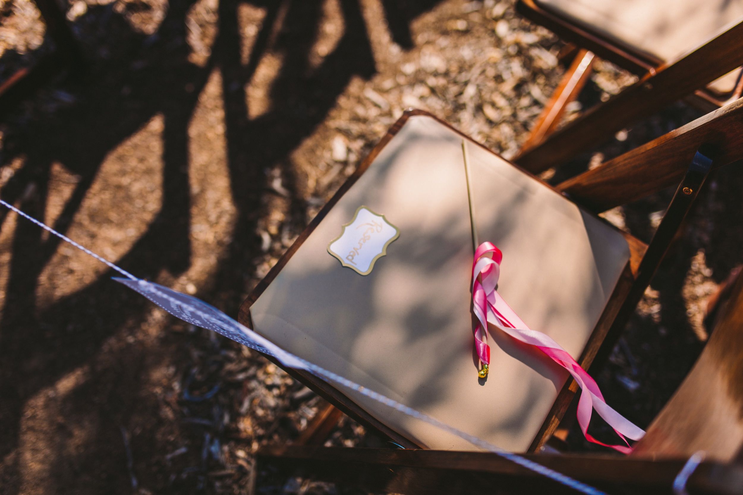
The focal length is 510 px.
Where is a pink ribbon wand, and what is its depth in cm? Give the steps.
Pixel: (540, 340)
Edges: (472, 270), (631, 450)
Span in the image = sqrt((631 - 472)**2 + (450 - 270)**2) = 240 px
True span ~ 29.9 cm
Depth = focal length * true span / span in the image = 510 * 29.9 / 240 = 63.5 cm
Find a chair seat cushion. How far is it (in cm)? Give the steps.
Pixel: (434, 291)
Edges: (253, 324), (628, 258)
Span in the image = sqrt((628 - 253)**2 + (324 - 258)**2) = 381 px
True span ~ 49.6 cm
Depth = focal length * true span / span in the image = 510 * 49.6 / 381 = 66.4 cm
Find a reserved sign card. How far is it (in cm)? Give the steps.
Pixel: (363, 241)
Edges: (341, 263), (385, 218)
Span in the image = sqrt((385 - 341)**2 + (263 - 218)**2) = 63 px
True span ~ 8.4 cm
Depth = focal length * true span / span in the image = 510 * 8.4 / 63 = 68.0 cm
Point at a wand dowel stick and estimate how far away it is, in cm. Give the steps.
Pixel: (470, 198)
Edges: (464, 140), (475, 249)
Span in the image = sqrt((475 - 464)**2 + (249 - 140)**2) = 110 px
True span ~ 14.8 cm
Depth = focal length * true span / span in the image = 510 * 14.8 / 110 = 68.6 cm
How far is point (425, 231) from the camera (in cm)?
69.7
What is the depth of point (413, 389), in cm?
62.2
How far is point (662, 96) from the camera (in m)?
0.809
